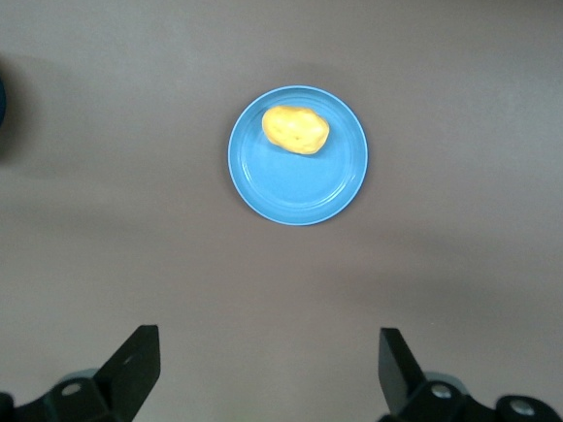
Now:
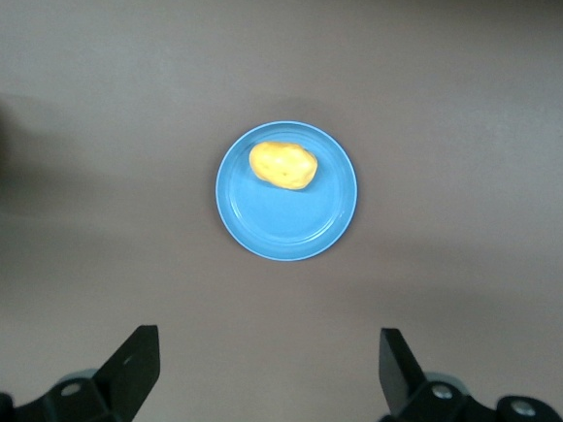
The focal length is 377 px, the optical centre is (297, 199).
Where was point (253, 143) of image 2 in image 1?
[266, 107]
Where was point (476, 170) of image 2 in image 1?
[486, 139]
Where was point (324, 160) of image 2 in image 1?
[336, 126]
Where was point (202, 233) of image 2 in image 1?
[213, 197]
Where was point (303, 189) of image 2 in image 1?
[314, 155]
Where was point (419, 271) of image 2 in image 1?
[426, 238]
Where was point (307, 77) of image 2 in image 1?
[320, 42]
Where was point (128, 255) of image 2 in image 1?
[141, 218]
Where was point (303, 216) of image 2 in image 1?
[313, 182]
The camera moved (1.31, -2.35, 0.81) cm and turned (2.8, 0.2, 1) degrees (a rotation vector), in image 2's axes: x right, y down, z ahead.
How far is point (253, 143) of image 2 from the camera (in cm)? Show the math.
Same point in image 1: (266, 107)
Lens distortion: small
With the camera's turn undone = (266, 107) rotated by (-2.8, -0.2, -1) degrees = (264, 127)
Disparity in y = 127 − 143 = -16 px
Pixels from centre = 127 − 199 = -72 px
Depth = (focal length × move down − pixels from centre × move ahead) ÷ disparity = (377 × (-2.35) − (-72) × 0.81) ÷ (-16) = (-885.95 − (-58.32)) ÷ (-16) = -827.63 ÷ (-16) = 51.7 cm
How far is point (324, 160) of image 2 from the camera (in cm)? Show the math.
Same point in image 1: (336, 126)
Lens distortion: small
With the camera's turn undone = (336, 126) rotated by (-2.8, -0.2, -1) degrees = (333, 144)
Disparity in y = 144 − 160 = -16 px
Pixels from centre = 144 − 199 = -55 px
Depth = (focal length × move down − pixels from centre × move ahead) ÷ disparity = (377 × (-2.35) − (-55) × 0.81) ÷ (-16) = (-885.95 − (-44.55)) ÷ (-16) = -841.4 ÷ (-16) = 52.6 cm
